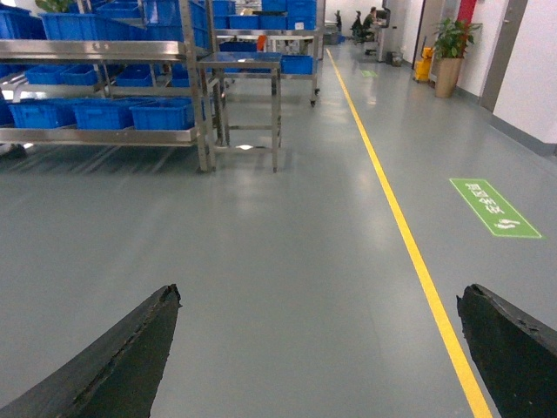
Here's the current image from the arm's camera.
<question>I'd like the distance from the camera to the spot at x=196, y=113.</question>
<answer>241 cm.</answer>
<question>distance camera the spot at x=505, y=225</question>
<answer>202 cm.</answer>
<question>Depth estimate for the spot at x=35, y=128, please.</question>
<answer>244 cm.</answer>
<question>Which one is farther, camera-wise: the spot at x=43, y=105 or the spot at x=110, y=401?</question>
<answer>The spot at x=43, y=105.</answer>
